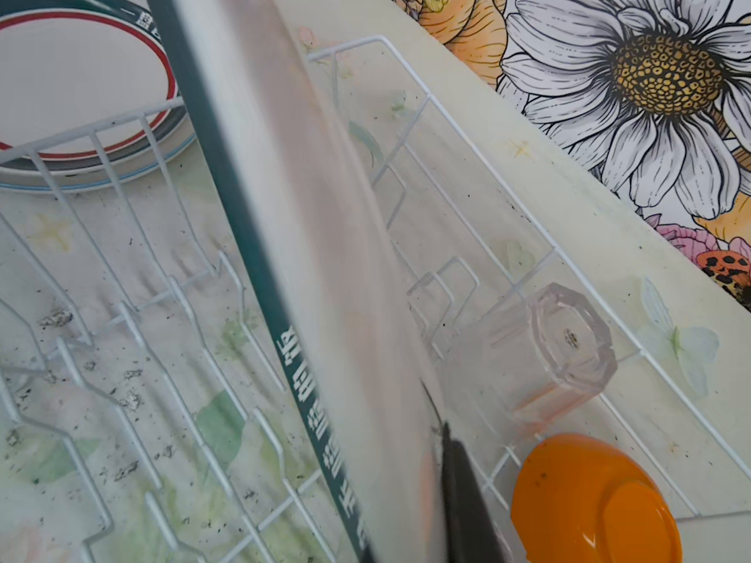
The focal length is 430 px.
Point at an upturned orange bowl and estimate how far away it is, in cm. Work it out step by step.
Location: (599, 505)
Edges: (511, 507), (667, 507)
Apparent size = 667 - 511 = 156 px
Actual size ≈ 9.7 cm
Distance = focal length × actual size / apparent size = 430 × 9.7 / 156 = 26.7 cm
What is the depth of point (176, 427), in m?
0.270
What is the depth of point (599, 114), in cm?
50.2
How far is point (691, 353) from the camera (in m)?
0.448
